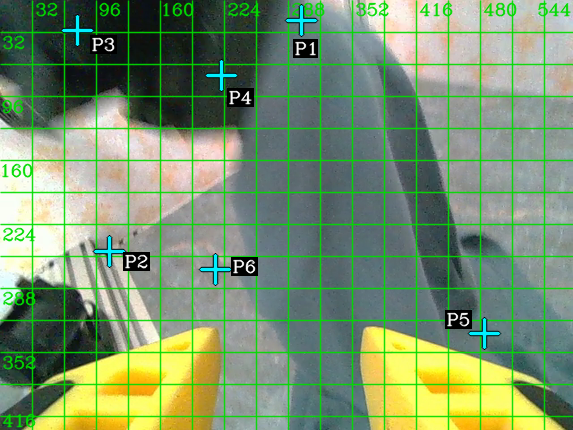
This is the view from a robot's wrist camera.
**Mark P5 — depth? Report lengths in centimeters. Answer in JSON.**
{"estimate_cm": 32.6}

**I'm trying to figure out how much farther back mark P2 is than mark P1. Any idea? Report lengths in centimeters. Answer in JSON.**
{"estimate_cm": 51.4}

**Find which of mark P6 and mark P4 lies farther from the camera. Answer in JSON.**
{"estimate": "mark P6"}

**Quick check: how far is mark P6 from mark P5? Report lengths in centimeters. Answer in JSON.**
{"estimate_cm": 34.0}

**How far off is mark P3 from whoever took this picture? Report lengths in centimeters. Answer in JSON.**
{"estimate_cm": 8.2}

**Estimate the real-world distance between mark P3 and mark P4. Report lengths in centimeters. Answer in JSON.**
{"estimate_cm": 3.8}

